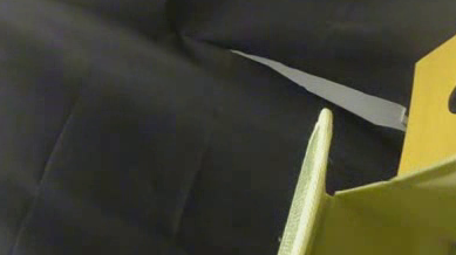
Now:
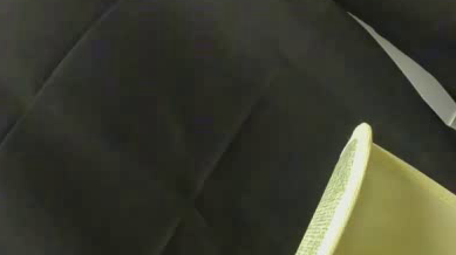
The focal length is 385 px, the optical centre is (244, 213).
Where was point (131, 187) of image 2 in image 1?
[125, 236]
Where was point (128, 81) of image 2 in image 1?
[101, 158]
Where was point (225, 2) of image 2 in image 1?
[155, 81]
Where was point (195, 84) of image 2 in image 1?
[150, 150]
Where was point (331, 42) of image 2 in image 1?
[246, 88]
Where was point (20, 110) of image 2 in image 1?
[29, 195]
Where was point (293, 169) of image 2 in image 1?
[245, 196]
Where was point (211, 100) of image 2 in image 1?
[166, 158]
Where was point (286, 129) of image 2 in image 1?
[230, 166]
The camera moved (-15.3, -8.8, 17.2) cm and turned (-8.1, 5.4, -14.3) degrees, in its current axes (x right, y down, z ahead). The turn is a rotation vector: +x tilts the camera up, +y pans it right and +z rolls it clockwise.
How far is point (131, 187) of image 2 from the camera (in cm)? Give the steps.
Same point in image 1: (125, 236)
Lens distortion: too large to triangulate
Depth ≈ 69.2 cm
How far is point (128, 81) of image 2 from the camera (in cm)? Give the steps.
Same point in image 1: (101, 158)
Lens distortion: too large to triangulate
Depth ≈ 66.1 cm
